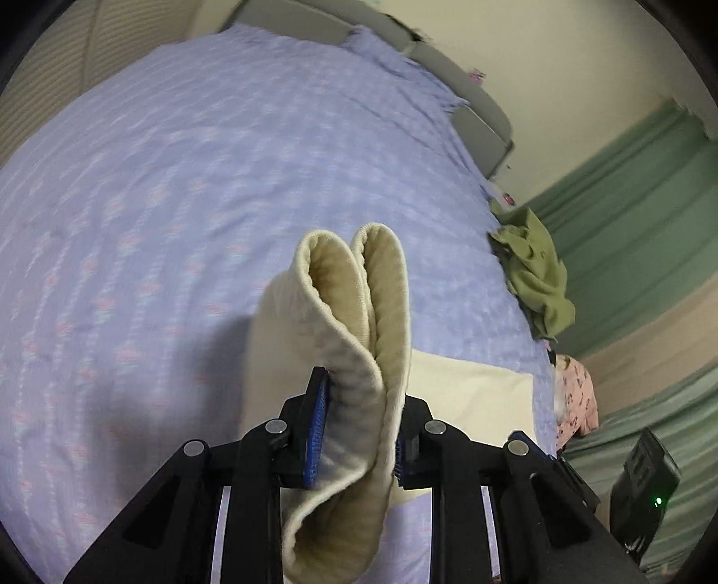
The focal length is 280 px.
Which of these is closer to the viewer: the point at [422, 163] or the point at [229, 231]? Format: JSON
=> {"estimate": "point at [229, 231]"}
how about the point at [419, 481], is it farther than 31 mm from the camera
Format: JSON
=> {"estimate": true}
Work out how far the point at [208, 405] is from the camera's viewpoint. Use millimetres. Format: JSON
=> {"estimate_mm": 241}
depth from camera for the point at [417, 234]
Use millimetres. Format: JSON
=> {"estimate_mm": 590}
Ranking the point at [223, 117] and the point at [123, 379] by distance from the camera, which comes out farther? Format: JSON
=> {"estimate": "point at [223, 117]"}
how far between the point at [223, 117] and the point at [123, 379]
Use millimetres. Format: JSON
=> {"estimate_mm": 494}
Give the 3D distance separating the point at [417, 234] and the point at [422, 163]. Use millimetres. Format: JSON
=> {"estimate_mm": 416}
